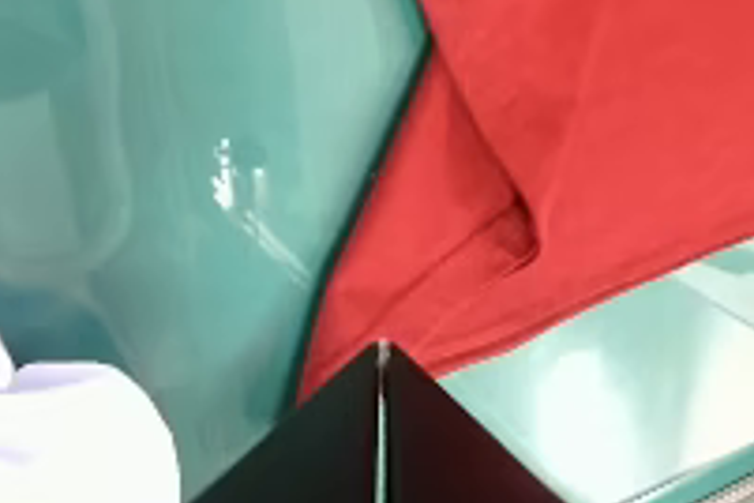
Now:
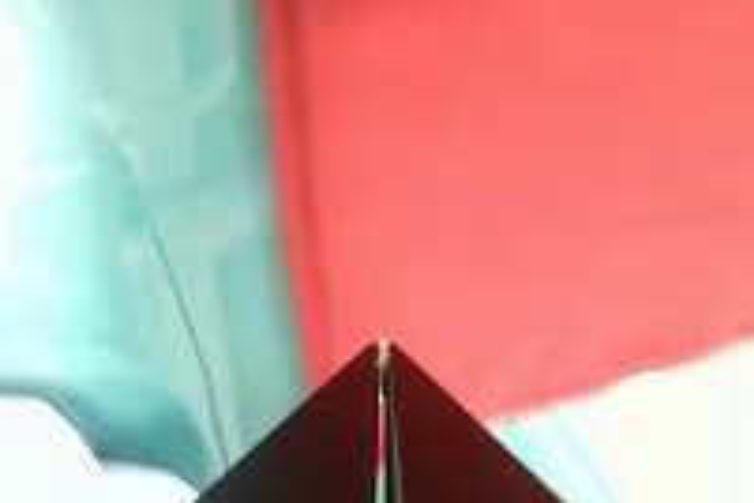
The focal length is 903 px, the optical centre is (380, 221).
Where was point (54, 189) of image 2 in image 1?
out of view
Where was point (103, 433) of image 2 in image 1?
[16, 327]
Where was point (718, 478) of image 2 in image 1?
[672, 413]
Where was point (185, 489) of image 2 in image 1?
[113, 410]
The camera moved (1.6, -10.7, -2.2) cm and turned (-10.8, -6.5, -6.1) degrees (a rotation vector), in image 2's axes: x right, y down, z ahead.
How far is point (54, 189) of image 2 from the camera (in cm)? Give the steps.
Same point in image 1: out of view, so can't triangulate
Depth ≈ 25.7 cm
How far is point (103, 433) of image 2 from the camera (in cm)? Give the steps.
Same point in image 1: (16, 327)
Lens distortion: small
Corrected for the turn = (16, 327) rotated by (10.8, 6.5, 6.1) degrees = (131, 123)
Shift in y = 123 - 433 = -310 px
Pixels from centre = 123 - 221 = -98 px
Depth = (focal length × move down - pixels from centre × move ahead) / shift = (903 × (-10.7) - (-98) × (-2.2)) / (-310) = (-9662.1 - 215.6) / (-310) = -9877.7 / (-310) = 31.9 cm
